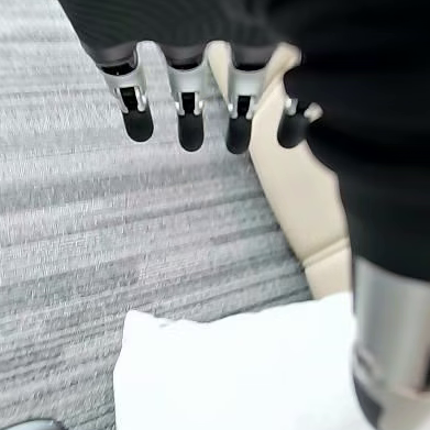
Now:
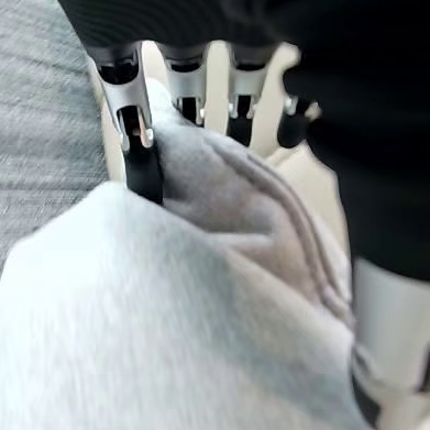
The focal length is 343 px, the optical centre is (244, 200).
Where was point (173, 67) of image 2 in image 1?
on the gripper
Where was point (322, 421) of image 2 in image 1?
out of view
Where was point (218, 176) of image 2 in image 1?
out of view
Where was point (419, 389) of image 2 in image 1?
on the gripper
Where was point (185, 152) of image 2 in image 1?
out of view
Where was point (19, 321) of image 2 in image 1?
hidden
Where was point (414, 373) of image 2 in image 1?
on the gripper
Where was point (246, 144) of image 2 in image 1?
on the gripper
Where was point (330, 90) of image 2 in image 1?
on the gripper
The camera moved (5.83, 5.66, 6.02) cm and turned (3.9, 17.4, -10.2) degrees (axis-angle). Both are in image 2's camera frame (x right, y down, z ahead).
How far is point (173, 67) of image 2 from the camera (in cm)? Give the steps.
Match in image 1: it moves with the camera, so can't triangulate
Estimated depth ≈ 12.2 cm
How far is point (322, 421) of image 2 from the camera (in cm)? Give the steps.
Match in image 1: out of view, so can't triangulate
Estimated depth ≈ 9.0 cm
